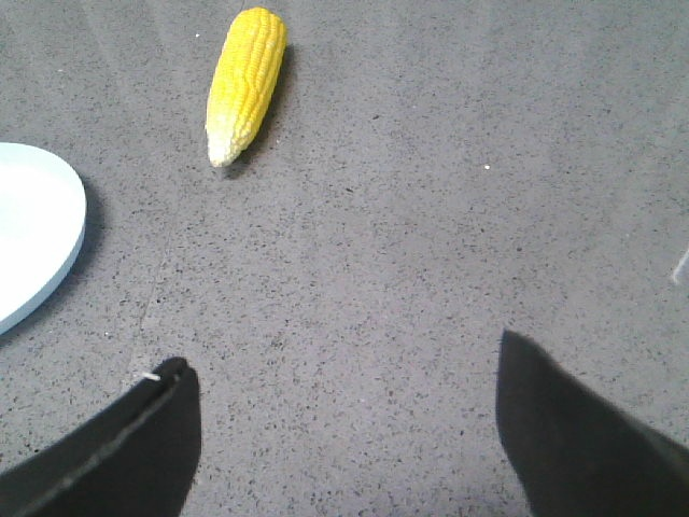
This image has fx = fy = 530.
one word, left or right: which side of the plate @ (41, 189) is the corn @ (248, 69) on in the picture? right
Up or down: where is the corn @ (248, 69) in the image relative to the plate @ (41, 189)? up
